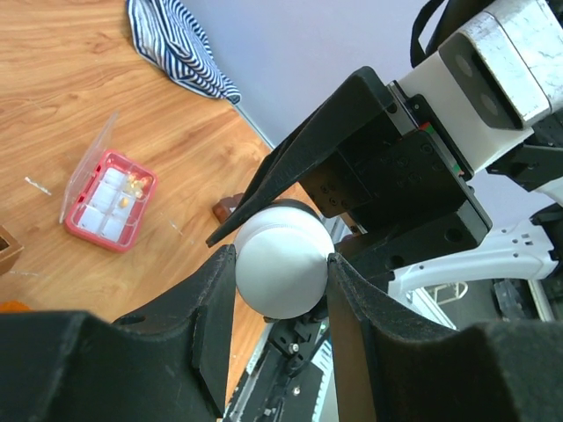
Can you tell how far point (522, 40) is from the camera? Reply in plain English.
In camera coordinates, point (522, 40) has a depth of 0.108 m.

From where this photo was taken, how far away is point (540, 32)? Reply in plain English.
The camera is separated from point (540, 32) by 0.107 m.

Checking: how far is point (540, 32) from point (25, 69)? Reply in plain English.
The segment joining point (540, 32) and point (25, 69) has a length of 0.472 m.

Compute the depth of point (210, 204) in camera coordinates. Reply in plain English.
From where the picture was taken, point (210, 204) is about 0.485 m away.

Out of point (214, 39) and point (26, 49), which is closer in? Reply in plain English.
Depth-wise, of point (214, 39) and point (26, 49), the nearer is point (26, 49).

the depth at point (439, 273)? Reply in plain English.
Point (439, 273) is at a depth of 0.419 m.

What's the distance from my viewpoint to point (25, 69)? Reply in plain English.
From the viewpoint of this photo, point (25, 69) is 0.378 m away.

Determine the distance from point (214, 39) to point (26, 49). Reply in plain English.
Measured in 3D, the distance from point (214, 39) to point (26, 49) is 0.363 m.

